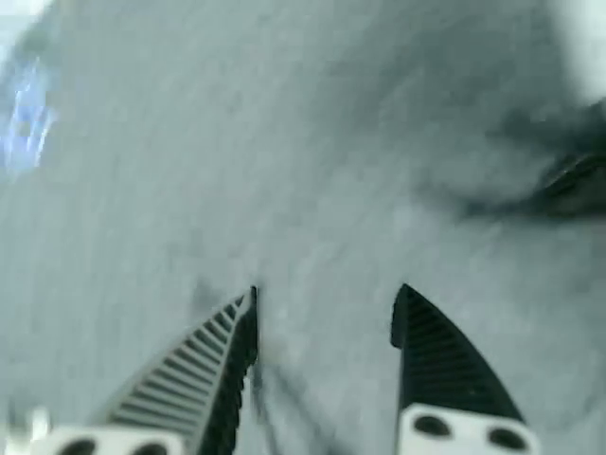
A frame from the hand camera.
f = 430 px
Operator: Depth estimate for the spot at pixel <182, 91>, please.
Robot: 251 millimeters
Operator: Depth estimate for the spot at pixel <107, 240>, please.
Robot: 286 millimeters
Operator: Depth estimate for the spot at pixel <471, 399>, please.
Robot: 81 millimeters
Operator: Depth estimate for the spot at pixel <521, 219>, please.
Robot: 195 millimeters
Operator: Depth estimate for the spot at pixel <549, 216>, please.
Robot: 191 millimeters
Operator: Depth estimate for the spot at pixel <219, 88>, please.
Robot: 242 millimeters
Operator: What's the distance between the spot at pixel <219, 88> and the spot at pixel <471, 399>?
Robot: 210 millimeters
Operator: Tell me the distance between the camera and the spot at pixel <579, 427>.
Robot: 197 millimeters
